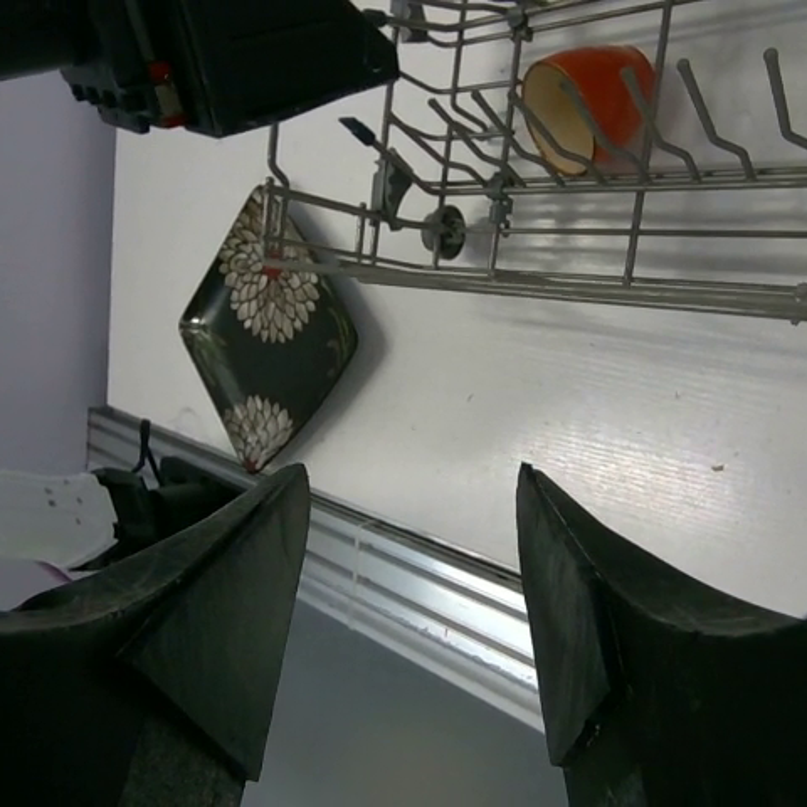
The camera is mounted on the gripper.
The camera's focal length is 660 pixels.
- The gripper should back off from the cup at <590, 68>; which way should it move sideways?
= left
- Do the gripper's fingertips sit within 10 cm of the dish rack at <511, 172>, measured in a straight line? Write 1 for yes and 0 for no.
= 0
